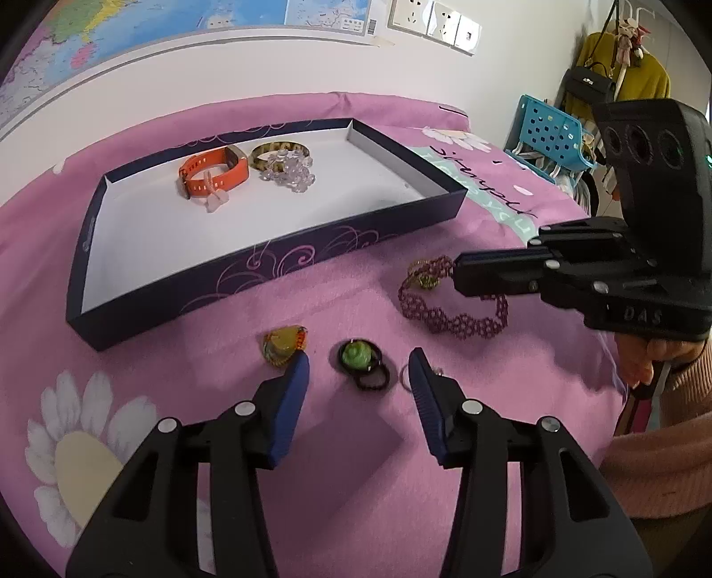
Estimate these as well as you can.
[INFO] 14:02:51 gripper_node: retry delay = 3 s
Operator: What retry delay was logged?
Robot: The logged retry delay was 3 s.
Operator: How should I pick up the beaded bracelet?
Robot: Gently, without pulling the beads.
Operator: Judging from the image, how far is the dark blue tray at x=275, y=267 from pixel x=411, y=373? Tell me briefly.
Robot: Straight line: 89 millimetres.
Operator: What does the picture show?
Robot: A black gripper reaches over small pieces of jewelry on a pink floral cloth, near a shallow dark-edged box holding more accessories, while another gripper is held at the right.
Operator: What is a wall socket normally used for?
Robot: It supplies electricity to plugged-in devices.
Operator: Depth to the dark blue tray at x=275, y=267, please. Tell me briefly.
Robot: I'd say 144 millimetres.
